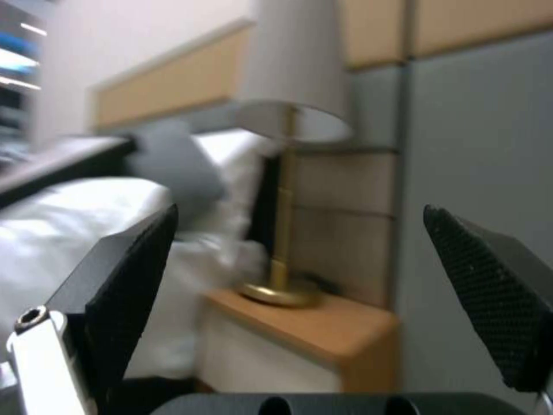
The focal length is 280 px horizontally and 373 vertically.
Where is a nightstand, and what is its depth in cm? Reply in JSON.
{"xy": [339, 346], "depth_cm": 46.6}
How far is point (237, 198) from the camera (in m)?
0.782
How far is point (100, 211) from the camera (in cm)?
43.2
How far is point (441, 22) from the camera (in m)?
0.600
